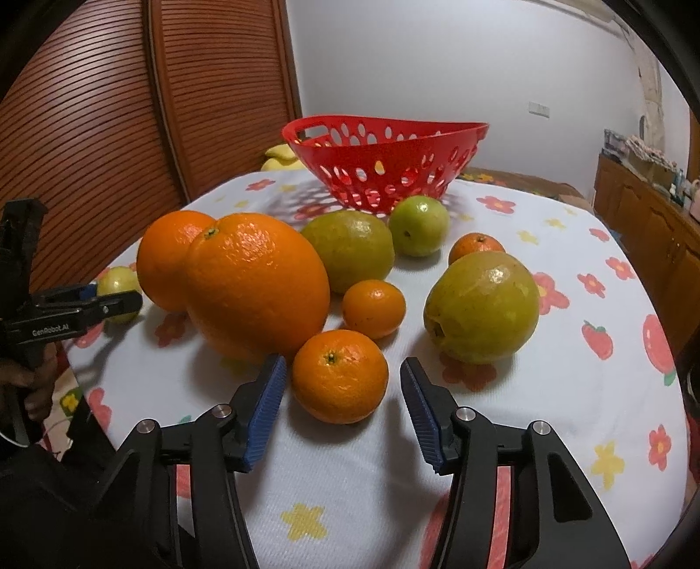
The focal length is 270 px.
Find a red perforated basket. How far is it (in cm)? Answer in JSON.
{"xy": [385, 145], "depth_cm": 19.7}
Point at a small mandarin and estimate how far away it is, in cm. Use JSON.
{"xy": [340, 376], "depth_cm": 10.4}
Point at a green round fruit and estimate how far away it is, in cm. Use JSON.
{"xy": [419, 225], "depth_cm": 19.4}
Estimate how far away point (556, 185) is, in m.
1.025
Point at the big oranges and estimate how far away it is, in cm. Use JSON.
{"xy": [258, 285], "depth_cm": 11.0}
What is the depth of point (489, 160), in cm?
169.6
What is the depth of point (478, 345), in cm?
11.3
